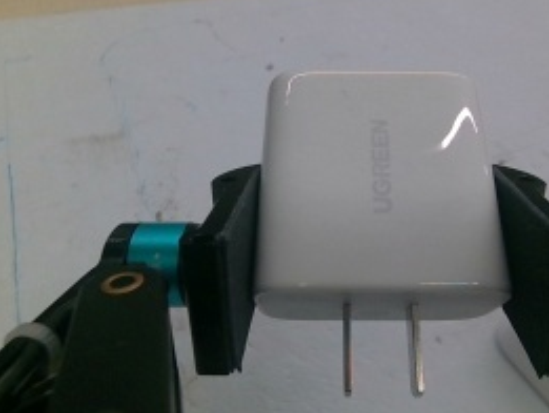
1. Can you tell me whether the point at column 93, row 251 or the point at column 274, row 62 is closer to the camera?
The point at column 93, row 251
2. Length of the straight line joining the point at column 287, row 66 and the point at column 266, row 5?
3.1 inches
3. Distance from camera: which is greater, the point at column 266, row 5 or the point at column 287, row 327?
The point at column 266, row 5
4. What's the 3D distance the point at column 348, row 36 to the point at column 421, row 9?
3.1 inches
